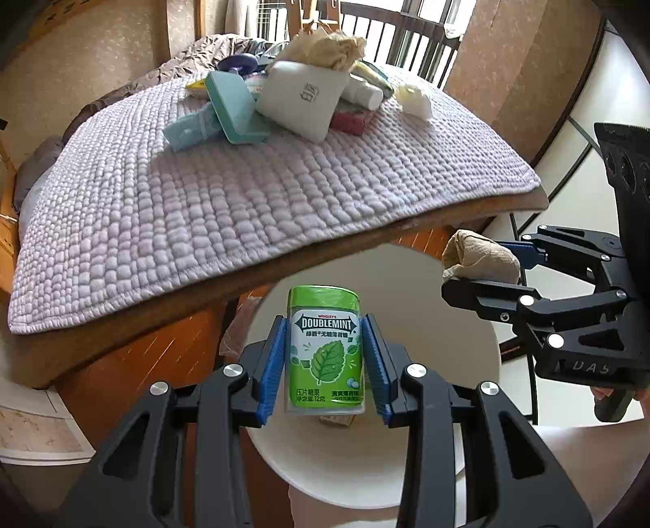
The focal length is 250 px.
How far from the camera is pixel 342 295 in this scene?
4.49 inches

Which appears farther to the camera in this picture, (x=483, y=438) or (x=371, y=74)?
(x=371, y=74)

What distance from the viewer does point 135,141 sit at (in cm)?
23.3

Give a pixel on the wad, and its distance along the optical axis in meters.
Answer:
(479, 256), 0.151 meters

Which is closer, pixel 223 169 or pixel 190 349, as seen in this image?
pixel 223 169

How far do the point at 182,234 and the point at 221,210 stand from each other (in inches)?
1.47

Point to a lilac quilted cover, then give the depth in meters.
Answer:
[244,195], 0.202 meters

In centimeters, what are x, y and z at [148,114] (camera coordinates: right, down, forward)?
(-27.6, -24.1, 27.3)

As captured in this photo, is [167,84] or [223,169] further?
[167,84]

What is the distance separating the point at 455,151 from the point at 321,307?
0.322m

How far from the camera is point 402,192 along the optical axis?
9.12 inches

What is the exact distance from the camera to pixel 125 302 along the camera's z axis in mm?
143

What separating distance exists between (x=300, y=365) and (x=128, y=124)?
43.2 centimetres

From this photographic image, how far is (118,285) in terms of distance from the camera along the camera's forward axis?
5.77 inches

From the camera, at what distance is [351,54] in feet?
0.636

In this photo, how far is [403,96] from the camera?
0.286 m

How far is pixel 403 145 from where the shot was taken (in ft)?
0.905

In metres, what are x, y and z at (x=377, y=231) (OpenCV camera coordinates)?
(0.047, -0.028, 0.205)

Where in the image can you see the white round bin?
(372, 467)

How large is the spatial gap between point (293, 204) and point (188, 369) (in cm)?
119.0

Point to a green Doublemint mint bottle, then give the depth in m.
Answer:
(324,349), 0.102 m
